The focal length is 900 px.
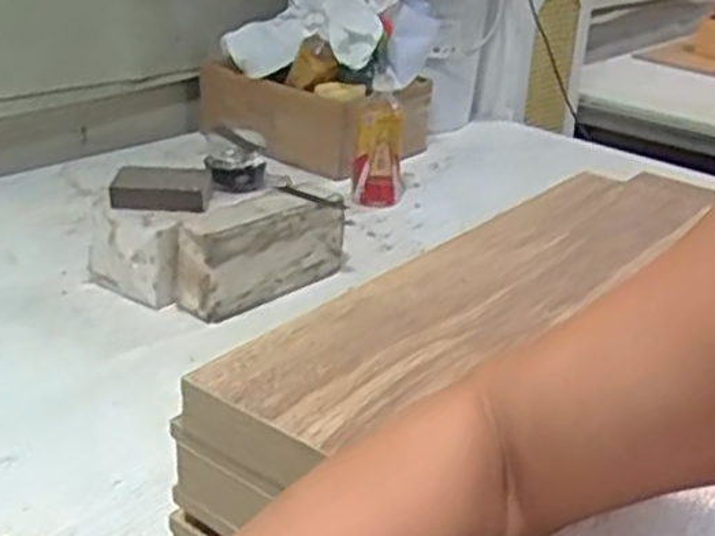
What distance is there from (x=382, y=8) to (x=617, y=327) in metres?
1.150

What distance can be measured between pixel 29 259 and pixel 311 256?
0.333 m

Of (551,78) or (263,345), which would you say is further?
(551,78)

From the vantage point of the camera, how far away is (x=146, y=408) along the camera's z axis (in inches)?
31.70

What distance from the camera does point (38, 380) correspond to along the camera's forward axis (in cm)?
83.3

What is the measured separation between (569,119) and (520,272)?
135.7 cm

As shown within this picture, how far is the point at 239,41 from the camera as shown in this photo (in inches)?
55.39

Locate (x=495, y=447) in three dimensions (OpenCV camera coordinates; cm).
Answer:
(5.8, 7.5, 37.8)

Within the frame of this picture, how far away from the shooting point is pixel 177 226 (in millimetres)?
956

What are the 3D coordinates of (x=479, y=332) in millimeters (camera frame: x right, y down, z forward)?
(81, 43, 599)

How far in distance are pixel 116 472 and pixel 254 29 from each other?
898mm

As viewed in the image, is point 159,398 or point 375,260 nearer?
point 159,398

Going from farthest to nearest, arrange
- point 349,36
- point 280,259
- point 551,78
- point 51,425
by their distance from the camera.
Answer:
point 551,78 → point 349,36 → point 280,259 → point 51,425

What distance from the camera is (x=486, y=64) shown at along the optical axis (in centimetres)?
169.3

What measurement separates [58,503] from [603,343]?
488mm

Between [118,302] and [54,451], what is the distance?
0.895 ft

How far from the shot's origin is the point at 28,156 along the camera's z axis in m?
1.384

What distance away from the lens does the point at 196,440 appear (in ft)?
1.751

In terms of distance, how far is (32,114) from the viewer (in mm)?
1359

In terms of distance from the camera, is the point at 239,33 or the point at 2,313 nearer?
the point at 2,313

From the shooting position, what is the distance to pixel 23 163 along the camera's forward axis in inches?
54.29

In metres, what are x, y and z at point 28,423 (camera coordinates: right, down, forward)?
(-0.277, 0.130, 0.772)

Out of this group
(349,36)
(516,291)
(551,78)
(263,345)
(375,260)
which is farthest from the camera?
(551,78)
